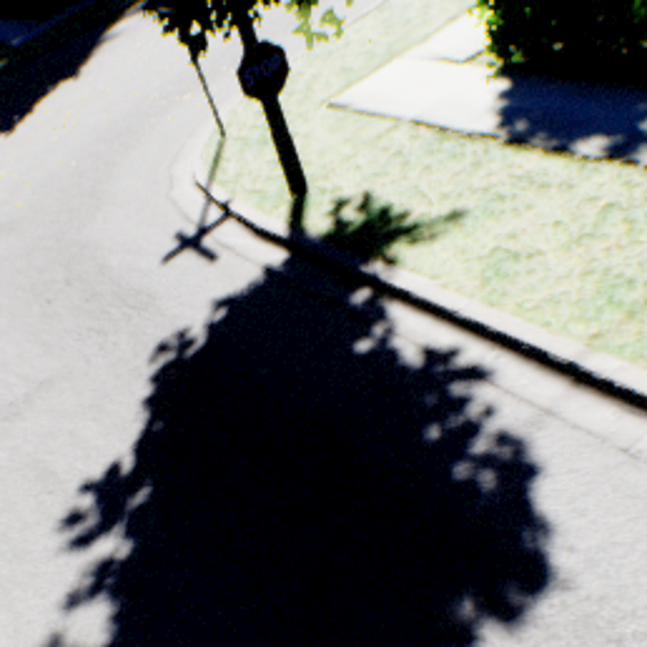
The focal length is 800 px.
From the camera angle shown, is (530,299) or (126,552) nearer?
(126,552)

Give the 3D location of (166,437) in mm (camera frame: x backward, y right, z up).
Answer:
(-6475, -1308, -953)

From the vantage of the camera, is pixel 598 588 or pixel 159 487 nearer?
pixel 598 588

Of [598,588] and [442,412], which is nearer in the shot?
[598,588]

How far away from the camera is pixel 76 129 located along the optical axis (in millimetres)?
13870

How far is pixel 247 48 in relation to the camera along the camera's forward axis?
8119mm

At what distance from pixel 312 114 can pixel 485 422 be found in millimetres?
6115

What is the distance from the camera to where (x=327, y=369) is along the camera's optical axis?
21.6 feet

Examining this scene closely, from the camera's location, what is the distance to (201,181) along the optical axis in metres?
10.1

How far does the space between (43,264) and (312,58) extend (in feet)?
16.1

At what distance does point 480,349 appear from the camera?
6.22 meters

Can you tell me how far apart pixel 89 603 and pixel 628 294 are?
4.35 m

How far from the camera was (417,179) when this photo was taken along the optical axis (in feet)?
27.5

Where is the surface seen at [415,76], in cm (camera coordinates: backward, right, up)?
(-1046, 101, 283)

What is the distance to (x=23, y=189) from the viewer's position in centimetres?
1244

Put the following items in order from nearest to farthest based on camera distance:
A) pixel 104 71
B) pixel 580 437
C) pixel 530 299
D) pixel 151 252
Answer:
pixel 580 437, pixel 530 299, pixel 151 252, pixel 104 71

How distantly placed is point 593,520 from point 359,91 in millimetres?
7237

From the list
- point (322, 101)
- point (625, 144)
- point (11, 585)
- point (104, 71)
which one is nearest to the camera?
point (11, 585)

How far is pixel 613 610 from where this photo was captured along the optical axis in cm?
419

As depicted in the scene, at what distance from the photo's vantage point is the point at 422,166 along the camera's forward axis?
28.1 feet

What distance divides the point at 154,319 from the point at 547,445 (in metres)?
4.30

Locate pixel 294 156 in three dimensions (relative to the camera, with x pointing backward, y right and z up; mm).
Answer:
(-8741, -349, 1647)

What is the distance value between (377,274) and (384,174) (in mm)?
1805
